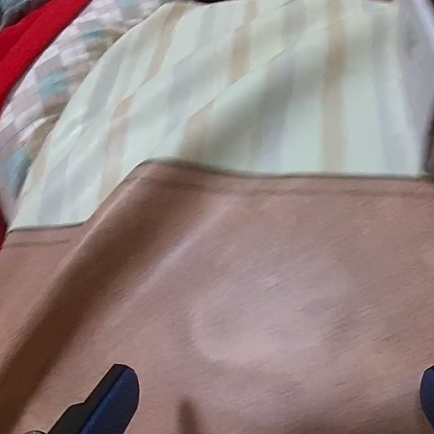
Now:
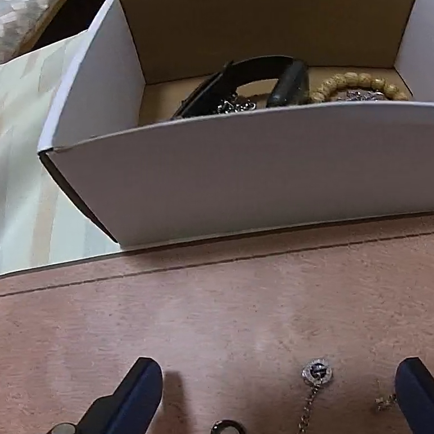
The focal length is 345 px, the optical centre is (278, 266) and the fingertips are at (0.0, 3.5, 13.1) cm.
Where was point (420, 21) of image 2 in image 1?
out of view
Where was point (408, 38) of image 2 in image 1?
out of view
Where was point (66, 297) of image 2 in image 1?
[371, 204]
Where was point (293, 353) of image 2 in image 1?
out of view
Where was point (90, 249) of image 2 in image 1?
[391, 170]
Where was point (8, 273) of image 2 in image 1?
[294, 174]
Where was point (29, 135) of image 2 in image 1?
[311, 58]
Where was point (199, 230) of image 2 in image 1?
out of view
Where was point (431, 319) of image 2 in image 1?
out of view
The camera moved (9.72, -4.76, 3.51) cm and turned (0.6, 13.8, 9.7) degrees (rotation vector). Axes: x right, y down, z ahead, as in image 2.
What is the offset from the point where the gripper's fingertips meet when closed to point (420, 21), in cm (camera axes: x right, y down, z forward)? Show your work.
Same point in image 1: out of view, so can't triangulate
Depth ≈ 15.2 cm
Right of the camera ≈ 8.3 cm
Down from the camera ≈ -14.4 cm
Offset = (right, down, depth) - fingertips = (8.3, -14.4, 15.2) - (0.0, 3.5, 13.1) = (8.3, -17.9, 2.1) cm
Between the fingers? no
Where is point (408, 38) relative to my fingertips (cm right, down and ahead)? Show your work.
Same point in image 1: out of view, so can't triangulate
Depth ≈ 17.0 cm
Right of the camera ≈ 8.1 cm
Down from the camera ≈ -14.2 cm
Offset = (right, down, depth) - fingertips = (8.1, -14.2, 17.0) - (0.0, 3.5, 13.1) = (8.1, -17.7, 3.9) cm
Between the fingers? no
